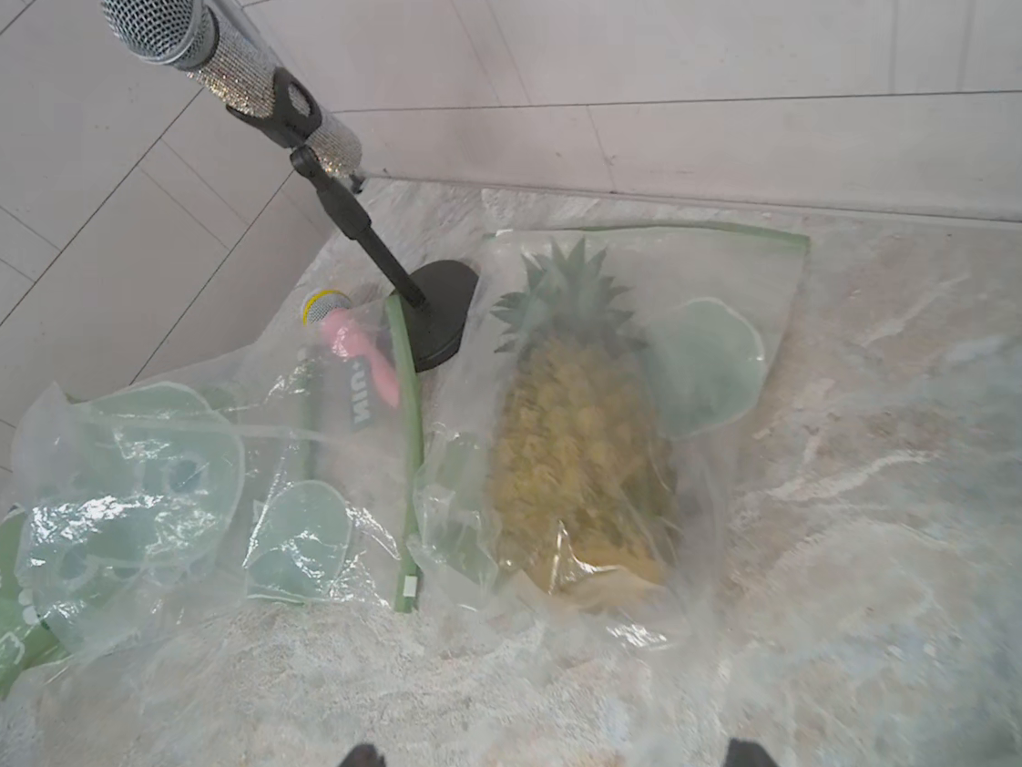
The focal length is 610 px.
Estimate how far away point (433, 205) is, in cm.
67.7
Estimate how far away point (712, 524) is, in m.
0.387
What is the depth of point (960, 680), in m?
0.299
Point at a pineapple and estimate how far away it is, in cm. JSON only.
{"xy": [581, 495], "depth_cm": 30.9}
